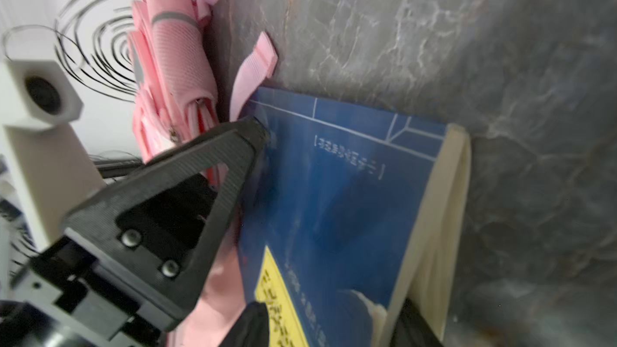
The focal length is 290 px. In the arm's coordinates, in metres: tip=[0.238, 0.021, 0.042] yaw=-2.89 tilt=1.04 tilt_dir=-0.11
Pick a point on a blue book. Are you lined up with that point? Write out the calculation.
Blue book: pixel (337, 214)
Spot straight below the gripper: (336, 307)
Offset right in the picture ~ -0.011 m
Offset up in the picture ~ 0.026 m
Picture right, in the arm's axes = (cos(yaw), sin(yaw)) = (cos(-2.89), sin(-2.89)) = (-0.969, -0.249)
Picture up, in the arm's axes = (-sin(yaw), cos(yaw)) = (0.249, -0.969)
Move = offset right * picture right + offset up * picture up = -0.011 * (-0.969, -0.249) + 0.026 * (0.249, -0.969) = (0.017, -0.022) m
Target = tip + move = (0.238, 0.021) + (0.017, -0.022) = (0.255, -0.001) m
Distance to move = sqrt(0.017**2 + (-0.022)**2) = 0.028 m
Lined up (within 0.02 m)? 0.028 >= 0.02, so no
